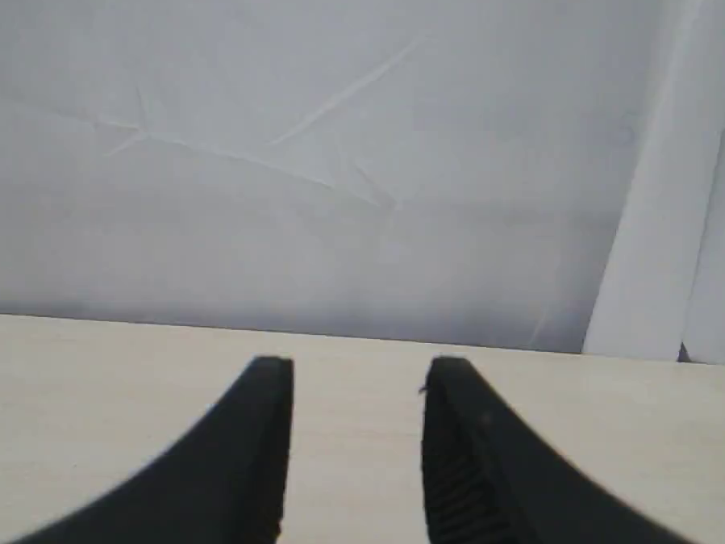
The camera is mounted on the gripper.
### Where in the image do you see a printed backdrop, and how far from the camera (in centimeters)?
I can't find the printed backdrop in this picture.

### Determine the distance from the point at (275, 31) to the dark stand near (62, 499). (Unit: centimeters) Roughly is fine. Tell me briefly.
I don't see a dark stand.

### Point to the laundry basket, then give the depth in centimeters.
There isn't a laundry basket in this view.

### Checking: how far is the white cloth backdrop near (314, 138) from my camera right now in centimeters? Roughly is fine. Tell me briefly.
Around 66 cm.

